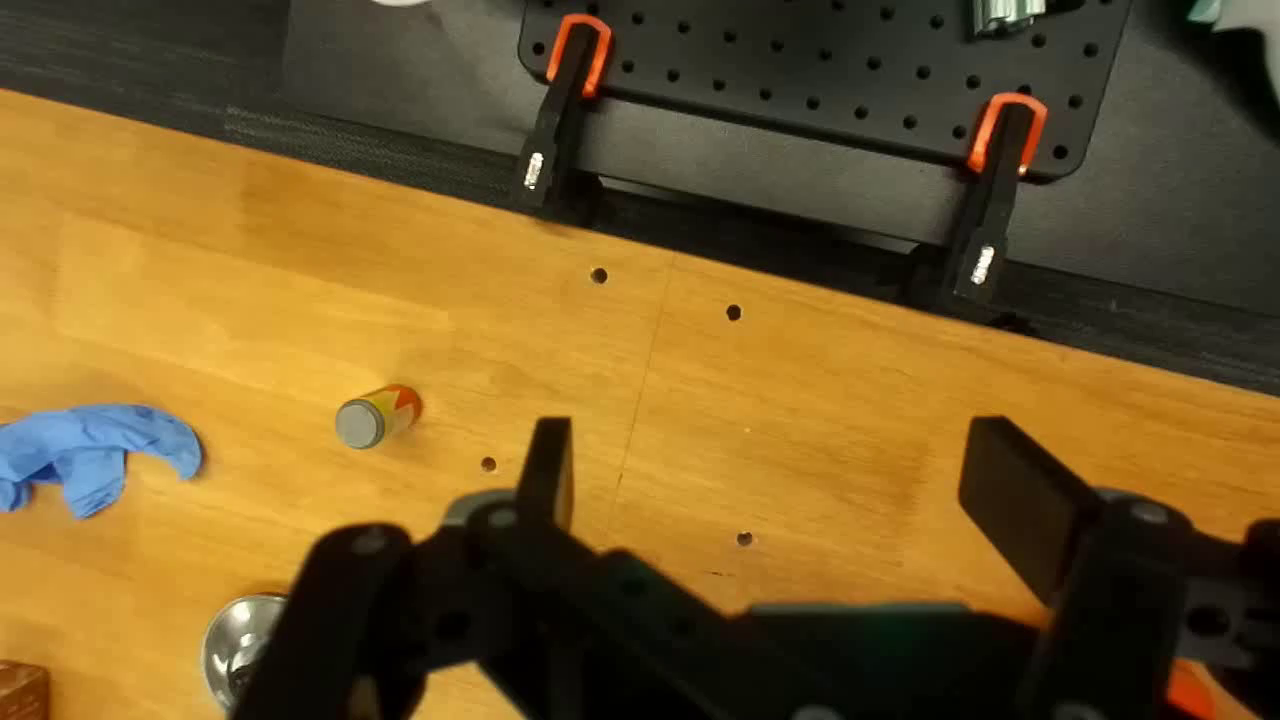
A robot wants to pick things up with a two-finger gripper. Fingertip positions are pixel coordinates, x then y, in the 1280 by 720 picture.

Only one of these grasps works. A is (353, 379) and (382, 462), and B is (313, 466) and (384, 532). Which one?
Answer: A

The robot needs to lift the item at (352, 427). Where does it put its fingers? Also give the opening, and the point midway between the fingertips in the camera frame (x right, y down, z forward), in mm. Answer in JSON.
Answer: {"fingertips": [[371, 375], [400, 455]], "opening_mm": 49, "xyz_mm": [-148, 30, 424]}

